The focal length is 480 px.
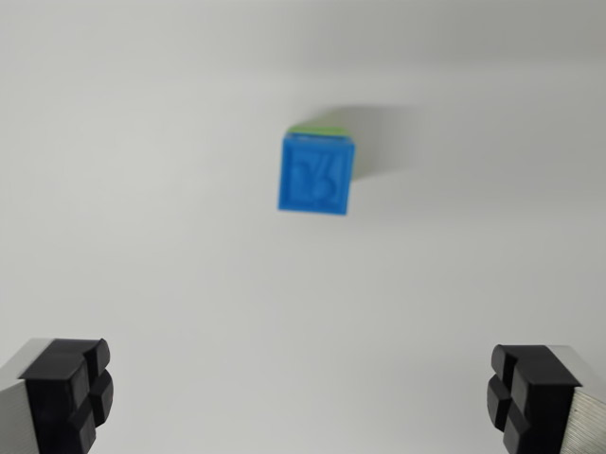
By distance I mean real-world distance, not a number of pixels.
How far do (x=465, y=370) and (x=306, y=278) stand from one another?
202mm

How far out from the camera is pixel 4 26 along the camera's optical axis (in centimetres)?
43.1

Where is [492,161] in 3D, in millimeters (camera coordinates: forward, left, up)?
(459, -173, 64)

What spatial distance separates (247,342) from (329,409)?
0.121 m

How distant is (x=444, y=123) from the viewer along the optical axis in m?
0.450

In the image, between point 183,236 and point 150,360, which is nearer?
point 183,236

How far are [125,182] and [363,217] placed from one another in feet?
0.771

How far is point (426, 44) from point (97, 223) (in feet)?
1.175

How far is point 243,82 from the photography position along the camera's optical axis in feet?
1.449

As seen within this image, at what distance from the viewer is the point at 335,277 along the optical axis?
1.621 ft

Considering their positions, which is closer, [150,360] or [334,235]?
[334,235]

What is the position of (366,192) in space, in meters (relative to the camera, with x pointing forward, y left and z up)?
(0.469, -0.055, 0.035)

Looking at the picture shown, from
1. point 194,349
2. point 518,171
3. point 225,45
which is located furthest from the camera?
point 194,349

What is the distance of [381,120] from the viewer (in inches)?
17.69

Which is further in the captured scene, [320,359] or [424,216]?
[320,359]

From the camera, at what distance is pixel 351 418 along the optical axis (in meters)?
0.542

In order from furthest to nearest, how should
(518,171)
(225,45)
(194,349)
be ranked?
1. (194,349)
2. (518,171)
3. (225,45)

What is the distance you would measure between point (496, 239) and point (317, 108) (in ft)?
0.722

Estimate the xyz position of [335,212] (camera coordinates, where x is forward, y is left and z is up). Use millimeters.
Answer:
(366, -19, 12)

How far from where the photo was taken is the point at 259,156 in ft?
1.510

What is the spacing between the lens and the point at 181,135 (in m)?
0.456

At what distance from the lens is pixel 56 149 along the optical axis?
462 mm

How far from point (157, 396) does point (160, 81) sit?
0.338 metres
